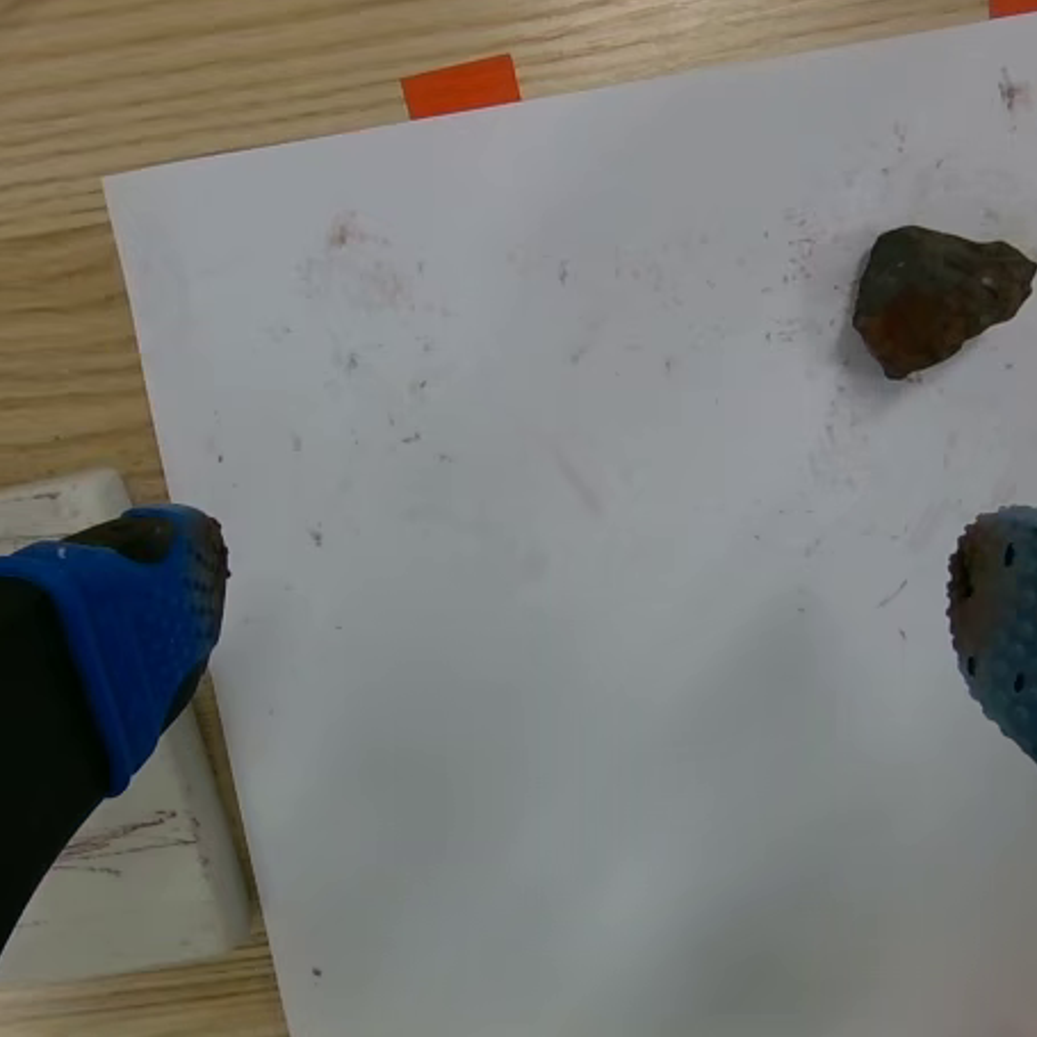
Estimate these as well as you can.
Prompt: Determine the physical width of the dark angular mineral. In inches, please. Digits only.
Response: 1.1

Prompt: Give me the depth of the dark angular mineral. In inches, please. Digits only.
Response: 5.8

